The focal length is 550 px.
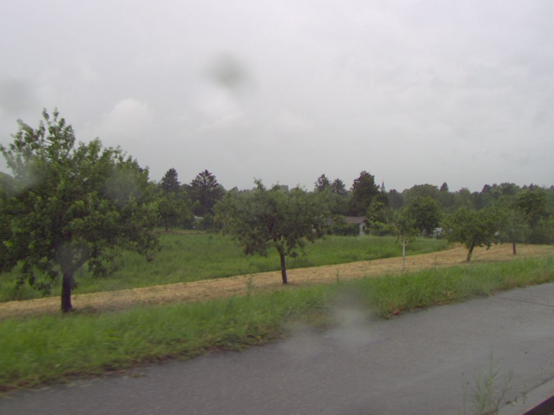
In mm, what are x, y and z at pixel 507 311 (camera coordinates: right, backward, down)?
(3107, -8006, 1375)

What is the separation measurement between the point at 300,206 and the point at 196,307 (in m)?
7.98

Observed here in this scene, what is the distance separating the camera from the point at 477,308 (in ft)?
26.4

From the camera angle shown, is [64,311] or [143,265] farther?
[143,265]

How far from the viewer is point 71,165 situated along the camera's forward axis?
1633cm

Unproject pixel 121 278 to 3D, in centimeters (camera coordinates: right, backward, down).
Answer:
(-944, -3231, 415)

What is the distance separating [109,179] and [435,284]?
478 inches

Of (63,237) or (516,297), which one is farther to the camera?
(63,237)

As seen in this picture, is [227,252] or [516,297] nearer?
[516,297]

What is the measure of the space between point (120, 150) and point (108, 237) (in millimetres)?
5479

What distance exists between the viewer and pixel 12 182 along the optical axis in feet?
48.5

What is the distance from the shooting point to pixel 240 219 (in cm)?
2467

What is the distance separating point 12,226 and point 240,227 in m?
11.9

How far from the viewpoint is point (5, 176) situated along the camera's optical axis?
14.6m

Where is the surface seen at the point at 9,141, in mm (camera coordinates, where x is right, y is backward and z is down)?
(-8473, -16390, -2026)

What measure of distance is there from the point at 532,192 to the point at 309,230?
5659cm

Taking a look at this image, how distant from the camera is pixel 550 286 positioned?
1072 cm

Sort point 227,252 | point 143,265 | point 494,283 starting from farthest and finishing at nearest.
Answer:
point 227,252
point 143,265
point 494,283

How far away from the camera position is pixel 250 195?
25.2 m

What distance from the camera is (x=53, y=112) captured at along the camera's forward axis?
16466 mm

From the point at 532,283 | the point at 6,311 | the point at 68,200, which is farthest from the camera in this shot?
the point at 6,311

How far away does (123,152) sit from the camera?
19825 mm

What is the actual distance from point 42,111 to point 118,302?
24.8 feet
